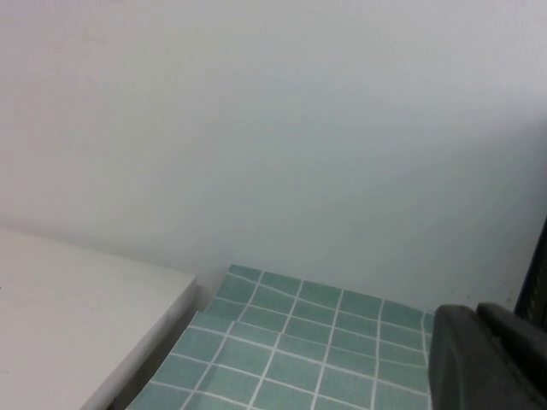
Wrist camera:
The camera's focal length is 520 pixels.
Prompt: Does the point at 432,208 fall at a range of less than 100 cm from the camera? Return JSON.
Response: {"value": true}

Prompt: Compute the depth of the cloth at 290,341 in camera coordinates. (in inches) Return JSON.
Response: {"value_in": 17.7}

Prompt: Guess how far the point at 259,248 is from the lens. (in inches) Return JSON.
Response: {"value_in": 21.1}

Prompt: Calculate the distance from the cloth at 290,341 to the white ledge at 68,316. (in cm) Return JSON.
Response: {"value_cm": 19.0}

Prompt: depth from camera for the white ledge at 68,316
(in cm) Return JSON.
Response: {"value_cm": 44.7}

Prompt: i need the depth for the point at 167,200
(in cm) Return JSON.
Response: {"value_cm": 53.8}

